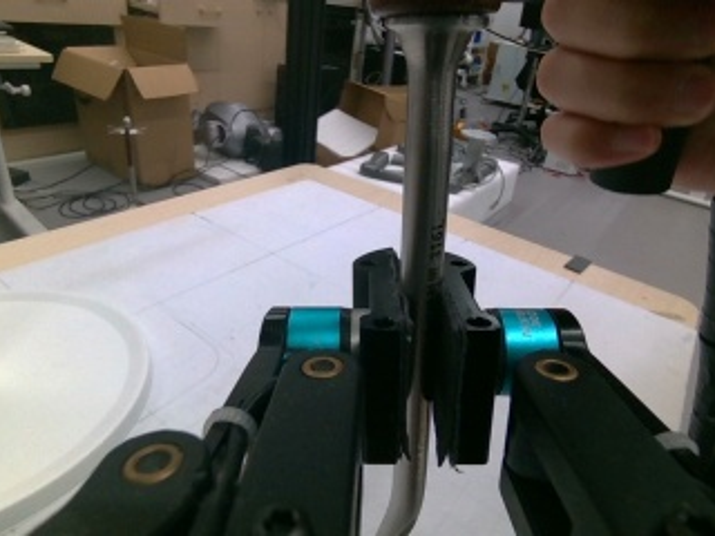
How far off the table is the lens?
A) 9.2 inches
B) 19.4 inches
A) 9.2 inches
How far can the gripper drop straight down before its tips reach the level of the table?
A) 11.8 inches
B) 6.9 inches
B) 6.9 inches
